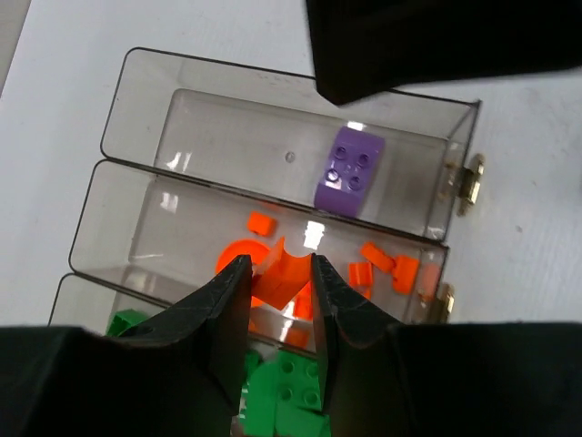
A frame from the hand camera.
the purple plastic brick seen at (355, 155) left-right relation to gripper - right
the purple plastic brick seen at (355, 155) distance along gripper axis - 10.4 centimetres
